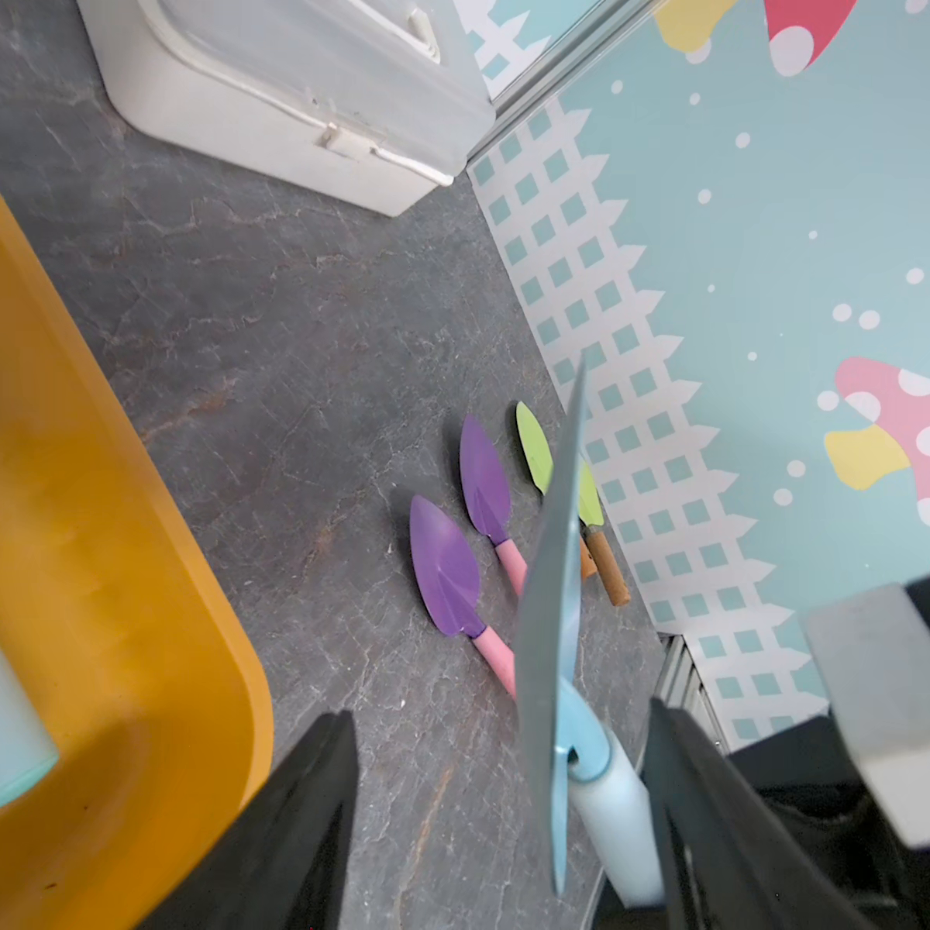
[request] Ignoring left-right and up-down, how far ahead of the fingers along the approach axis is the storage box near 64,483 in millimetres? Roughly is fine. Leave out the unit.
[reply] 112
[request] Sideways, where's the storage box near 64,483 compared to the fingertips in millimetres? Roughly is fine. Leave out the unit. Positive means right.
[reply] -166
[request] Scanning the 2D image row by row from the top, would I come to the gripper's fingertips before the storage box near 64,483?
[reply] no
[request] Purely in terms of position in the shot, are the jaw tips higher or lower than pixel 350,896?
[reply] higher
